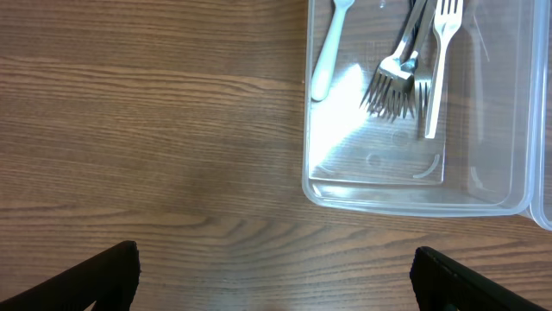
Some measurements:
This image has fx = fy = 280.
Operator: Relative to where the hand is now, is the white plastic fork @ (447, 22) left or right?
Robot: right
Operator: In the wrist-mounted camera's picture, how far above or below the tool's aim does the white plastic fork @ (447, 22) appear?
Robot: 0.071 meters up
